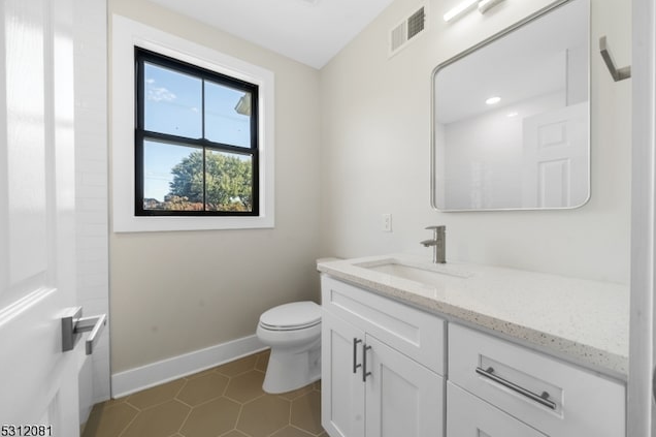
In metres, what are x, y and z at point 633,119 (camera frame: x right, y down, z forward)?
(0.36, -0.11, 0.30)

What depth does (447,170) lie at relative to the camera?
4.49ft

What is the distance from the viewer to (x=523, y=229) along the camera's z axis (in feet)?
3.58

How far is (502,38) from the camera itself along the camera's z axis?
114 centimetres

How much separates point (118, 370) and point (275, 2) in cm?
257

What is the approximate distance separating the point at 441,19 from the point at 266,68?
138 centimetres

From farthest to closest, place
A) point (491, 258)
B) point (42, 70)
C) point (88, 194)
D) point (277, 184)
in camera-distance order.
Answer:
1. point (277, 184)
2. point (88, 194)
3. point (491, 258)
4. point (42, 70)

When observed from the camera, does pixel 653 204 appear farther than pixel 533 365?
No

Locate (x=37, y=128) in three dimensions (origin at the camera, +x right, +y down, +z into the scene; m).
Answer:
(-0.48, -0.15, 0.42)

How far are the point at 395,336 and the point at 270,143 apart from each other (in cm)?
180

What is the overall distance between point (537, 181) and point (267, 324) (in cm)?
157

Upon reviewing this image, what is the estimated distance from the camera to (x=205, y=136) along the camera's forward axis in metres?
1.97

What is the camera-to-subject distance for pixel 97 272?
4.97 ft

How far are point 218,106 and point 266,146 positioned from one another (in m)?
0.48

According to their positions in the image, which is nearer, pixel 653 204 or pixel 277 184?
pixel 653 204

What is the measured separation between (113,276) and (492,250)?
2154mm

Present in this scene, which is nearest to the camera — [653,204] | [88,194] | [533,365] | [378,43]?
[653,204]

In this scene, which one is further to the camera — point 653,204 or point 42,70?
point 42,70

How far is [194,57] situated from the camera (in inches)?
72.1

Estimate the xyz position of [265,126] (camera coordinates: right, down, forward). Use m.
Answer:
(-0.52, -0.77, 2.12)

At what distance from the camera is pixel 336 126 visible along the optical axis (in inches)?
86.8

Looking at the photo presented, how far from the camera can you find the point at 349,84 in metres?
2.06

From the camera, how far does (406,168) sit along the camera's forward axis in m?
1.57
